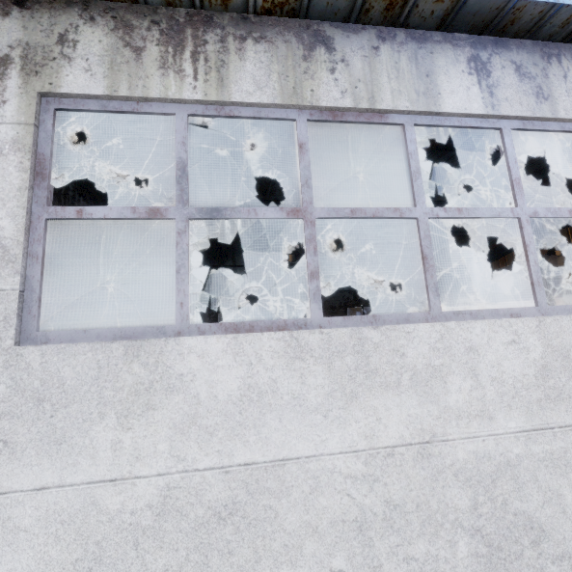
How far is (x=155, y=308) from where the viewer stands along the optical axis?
10.1 meters

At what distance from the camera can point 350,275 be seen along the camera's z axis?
16779 millimetres

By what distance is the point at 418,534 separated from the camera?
2315 mm

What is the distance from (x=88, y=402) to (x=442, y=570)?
291cm

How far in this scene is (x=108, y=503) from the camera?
2105 mm

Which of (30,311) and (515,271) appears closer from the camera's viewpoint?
(30,311)

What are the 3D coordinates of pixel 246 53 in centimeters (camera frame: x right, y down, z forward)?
(-37, -220, 296)

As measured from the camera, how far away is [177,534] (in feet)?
6.95

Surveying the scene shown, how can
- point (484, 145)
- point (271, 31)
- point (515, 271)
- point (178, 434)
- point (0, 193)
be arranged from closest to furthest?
1. point (178, 434)
2. point (0, 193)
3. point (271, 31)
4. point (484, 145)
5. point (515, 271)

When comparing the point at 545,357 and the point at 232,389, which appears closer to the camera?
the point at 232,389

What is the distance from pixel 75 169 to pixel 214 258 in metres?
7.68

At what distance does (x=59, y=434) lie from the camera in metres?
2.15

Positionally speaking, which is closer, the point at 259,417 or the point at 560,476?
the point at 259,417

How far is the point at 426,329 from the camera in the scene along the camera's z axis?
8.70 ft

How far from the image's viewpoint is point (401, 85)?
3127mm

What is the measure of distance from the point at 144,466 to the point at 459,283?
20.4 meters

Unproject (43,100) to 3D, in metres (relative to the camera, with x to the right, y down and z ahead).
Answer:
(-2.07, -1.58, 2.68)

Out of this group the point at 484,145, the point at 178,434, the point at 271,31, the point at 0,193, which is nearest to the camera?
the point at 178,434

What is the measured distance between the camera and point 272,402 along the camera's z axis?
7.78ft

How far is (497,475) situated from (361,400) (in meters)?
1.28

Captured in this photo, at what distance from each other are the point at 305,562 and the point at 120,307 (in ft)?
21.6

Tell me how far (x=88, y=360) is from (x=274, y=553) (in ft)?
6.33

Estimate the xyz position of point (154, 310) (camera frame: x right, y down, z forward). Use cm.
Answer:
(-423, 79, 999)
